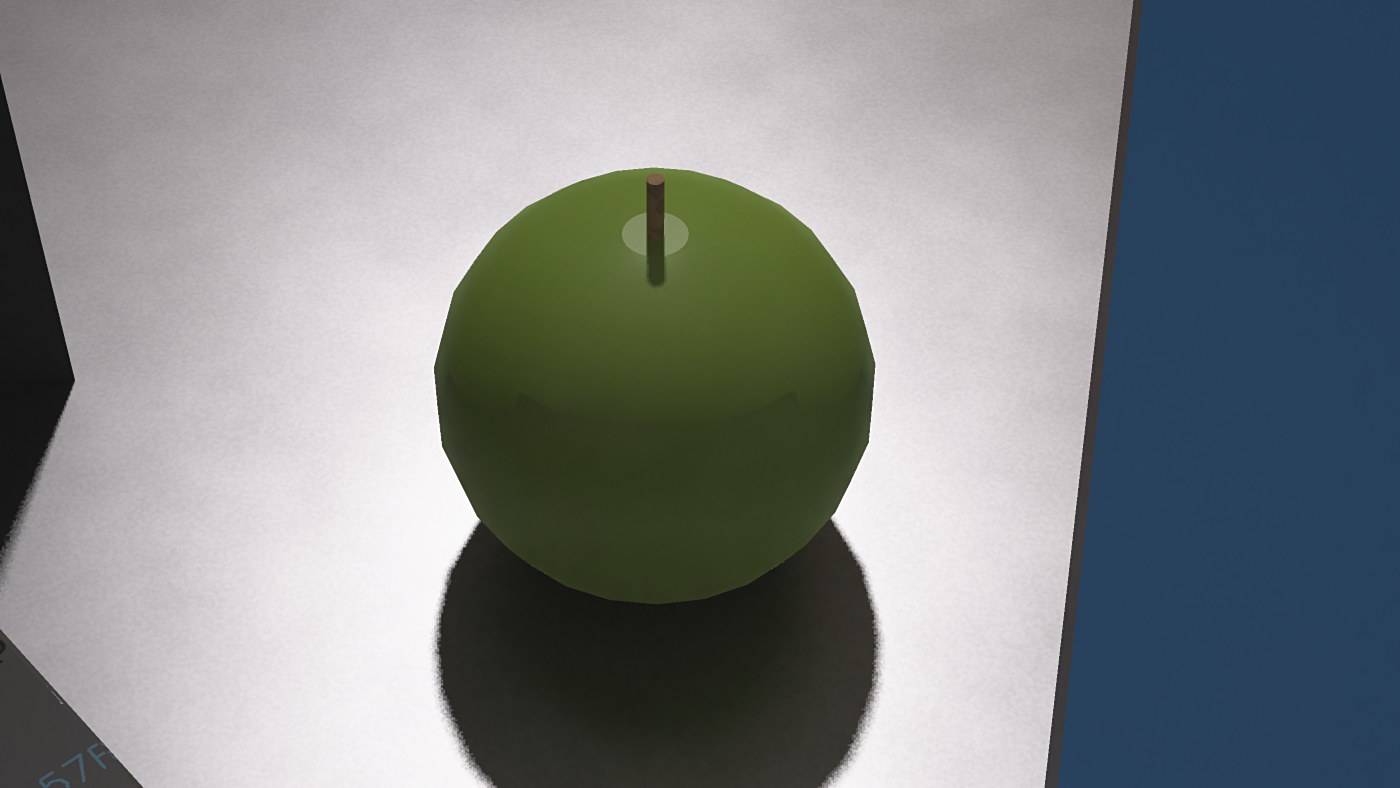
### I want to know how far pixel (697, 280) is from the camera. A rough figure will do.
34 centimeters

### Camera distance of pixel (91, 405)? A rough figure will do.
40 centimeters

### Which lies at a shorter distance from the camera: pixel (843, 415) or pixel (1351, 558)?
pixel (843, 415)

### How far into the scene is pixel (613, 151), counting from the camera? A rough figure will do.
45 centimeters

